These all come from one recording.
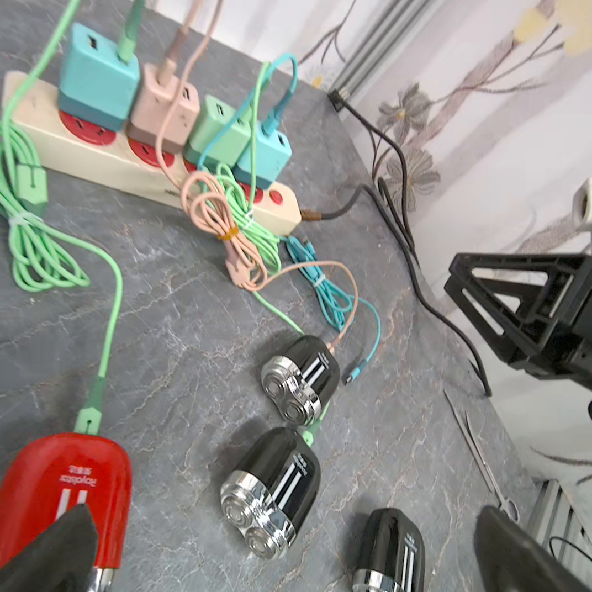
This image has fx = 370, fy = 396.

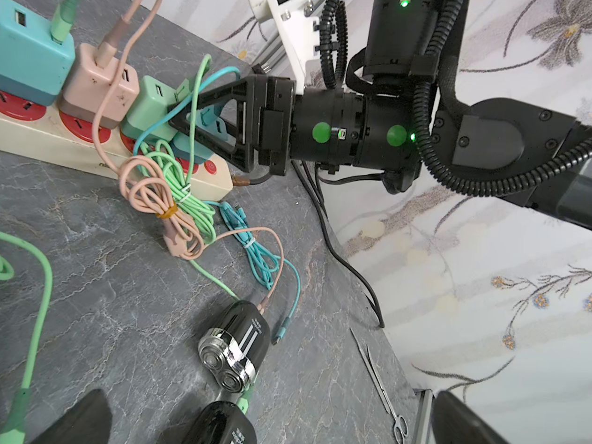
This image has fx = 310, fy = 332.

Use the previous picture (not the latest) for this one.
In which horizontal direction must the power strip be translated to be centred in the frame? right
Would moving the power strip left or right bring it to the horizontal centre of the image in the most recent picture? right
